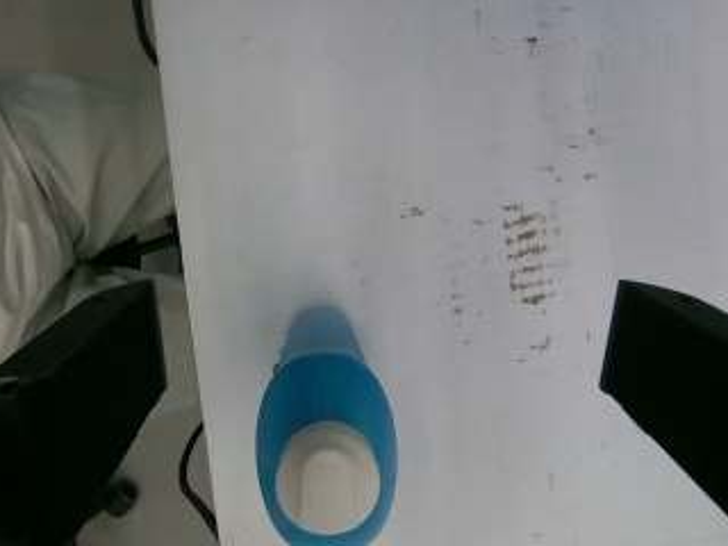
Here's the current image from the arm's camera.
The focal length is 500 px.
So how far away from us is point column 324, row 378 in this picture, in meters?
0.181 m.
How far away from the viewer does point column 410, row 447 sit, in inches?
13.9 in.
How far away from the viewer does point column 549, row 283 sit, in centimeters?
35.7 cm.
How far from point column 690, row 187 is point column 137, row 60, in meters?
0.988 m.
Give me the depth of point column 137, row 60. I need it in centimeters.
96.9 cm.
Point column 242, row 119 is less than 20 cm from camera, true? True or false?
False.
